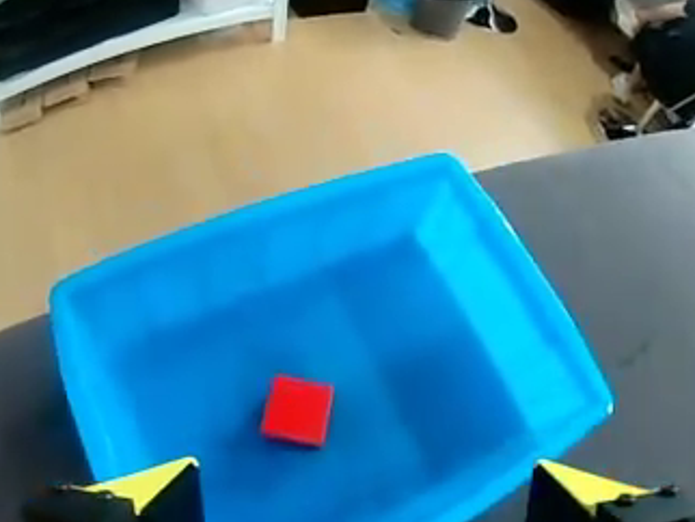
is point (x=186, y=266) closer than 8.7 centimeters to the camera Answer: no
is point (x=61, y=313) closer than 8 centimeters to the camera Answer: no
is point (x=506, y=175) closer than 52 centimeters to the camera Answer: yes
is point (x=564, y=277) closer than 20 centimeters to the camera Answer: no
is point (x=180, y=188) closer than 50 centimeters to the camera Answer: no
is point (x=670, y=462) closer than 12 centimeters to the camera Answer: no
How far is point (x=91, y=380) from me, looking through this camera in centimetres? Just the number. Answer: 16.8
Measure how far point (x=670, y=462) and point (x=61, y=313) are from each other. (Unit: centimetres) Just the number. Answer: 38.8
